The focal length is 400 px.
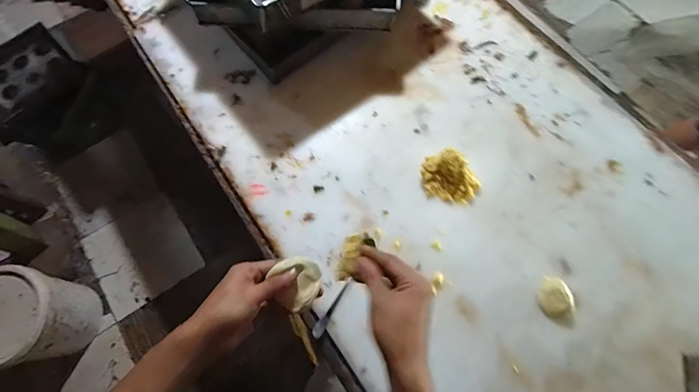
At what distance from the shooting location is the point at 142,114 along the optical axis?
6.296 feet

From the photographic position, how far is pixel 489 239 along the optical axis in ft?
2.368

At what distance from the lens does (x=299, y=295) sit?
0.505 metres

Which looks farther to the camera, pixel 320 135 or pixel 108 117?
pixel 108 117

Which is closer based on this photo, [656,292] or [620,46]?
[656,292]

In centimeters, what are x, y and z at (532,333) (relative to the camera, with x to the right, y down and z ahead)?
(29.0, 22.0, 66.0)

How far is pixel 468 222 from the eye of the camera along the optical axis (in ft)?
2.409

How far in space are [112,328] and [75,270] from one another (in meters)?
0.307

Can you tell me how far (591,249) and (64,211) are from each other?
1951mm

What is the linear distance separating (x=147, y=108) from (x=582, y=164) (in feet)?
6.205

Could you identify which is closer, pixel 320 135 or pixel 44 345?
pixel 320 135

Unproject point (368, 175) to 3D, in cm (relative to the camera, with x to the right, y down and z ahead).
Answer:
(3.4, -3.9, 75.4)

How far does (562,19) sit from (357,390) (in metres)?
2.212

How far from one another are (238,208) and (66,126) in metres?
1.664

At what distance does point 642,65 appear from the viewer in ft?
6.512

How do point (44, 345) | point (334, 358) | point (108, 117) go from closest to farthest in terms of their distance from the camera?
point (334, 358)
point (44, 345)
point (108, 117)

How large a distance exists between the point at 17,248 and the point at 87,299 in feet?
1.053

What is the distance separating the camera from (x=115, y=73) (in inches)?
73.53

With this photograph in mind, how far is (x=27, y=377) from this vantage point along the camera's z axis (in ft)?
5.131

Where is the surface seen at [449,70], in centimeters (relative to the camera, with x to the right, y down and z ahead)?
(21.0, -26.7, 84.5)

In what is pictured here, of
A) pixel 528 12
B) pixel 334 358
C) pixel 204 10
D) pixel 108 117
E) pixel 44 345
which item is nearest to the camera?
pixel 334 358

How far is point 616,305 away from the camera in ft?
2.270

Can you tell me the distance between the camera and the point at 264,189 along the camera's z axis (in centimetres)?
73.7
